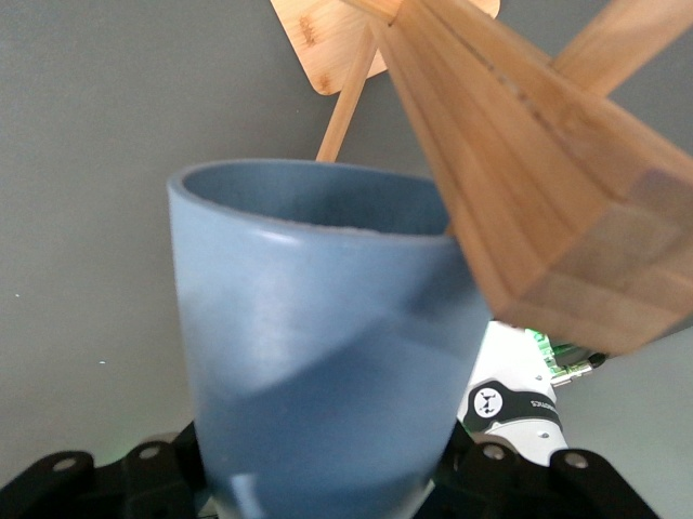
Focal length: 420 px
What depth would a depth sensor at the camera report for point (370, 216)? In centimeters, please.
14.3 cm.

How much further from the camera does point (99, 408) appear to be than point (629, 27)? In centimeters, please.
61.8 cm.

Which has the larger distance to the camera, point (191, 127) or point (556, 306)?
Point (191, 127).

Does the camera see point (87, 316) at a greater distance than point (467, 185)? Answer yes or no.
Yes.

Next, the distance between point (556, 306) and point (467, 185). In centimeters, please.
2.6 cm.

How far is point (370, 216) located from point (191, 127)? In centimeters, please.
29.8 cm.

